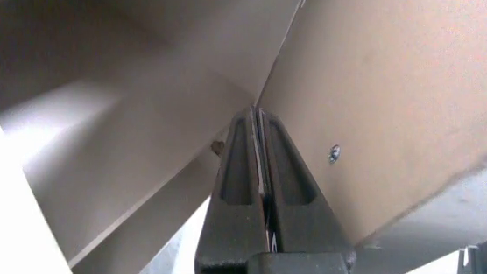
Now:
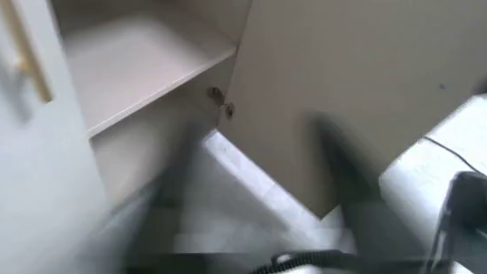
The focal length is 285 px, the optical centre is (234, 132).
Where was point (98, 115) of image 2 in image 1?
[78, 240]
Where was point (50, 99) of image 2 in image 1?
out of view
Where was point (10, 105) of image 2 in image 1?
out of view
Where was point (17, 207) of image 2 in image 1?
out of view
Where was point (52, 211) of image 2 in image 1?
out of view
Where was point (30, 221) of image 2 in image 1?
out of view
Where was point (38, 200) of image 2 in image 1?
out of view
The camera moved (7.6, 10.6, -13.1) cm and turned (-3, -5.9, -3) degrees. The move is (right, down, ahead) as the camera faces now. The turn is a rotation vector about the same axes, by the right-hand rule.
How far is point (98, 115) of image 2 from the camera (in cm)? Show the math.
Match in image 1: (78, 240)
Lens distortion: small
Corrected for the turn = (78, 240) rotated by (3, 5.9, 3) degrees = (112, 211)
Shift in y = 211 - 115 = 96 px
Pixels from centre = 211 - 132 = 79 px
Depth = (focal length * move down - pixels from centre * move ahead) / shift = (285 * 10.6 - 79 * (-13.1)) / 96 = (3021 - (-1034.9)) / 96 = 4055.9 / 96 = 42.2 cm
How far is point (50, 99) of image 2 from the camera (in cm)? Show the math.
Match in image 1: out of view, so can't triangulate
Depth ≈ 28.4 cm
